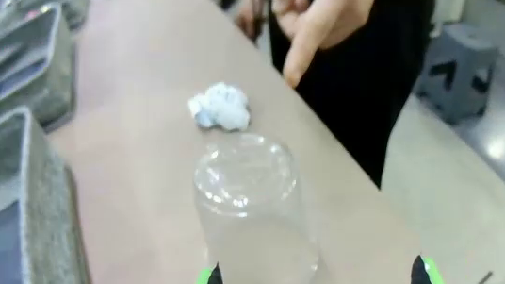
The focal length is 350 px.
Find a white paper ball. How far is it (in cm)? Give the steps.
Pixel: (220, 104)
Edge pixels: (188, 107), (248, 107)
Apparent size = 248 - 188 = 60 px
Real size ~ 6.3 cm
Distance from the camera = focal length * real size / apparent size = 350 * 6.3 / 60 = 36.8 cm
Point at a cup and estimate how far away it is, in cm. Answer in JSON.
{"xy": [252, 221], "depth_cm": 17.2}
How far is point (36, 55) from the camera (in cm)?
49.2
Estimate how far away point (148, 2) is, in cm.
63.9
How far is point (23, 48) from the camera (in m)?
0.48
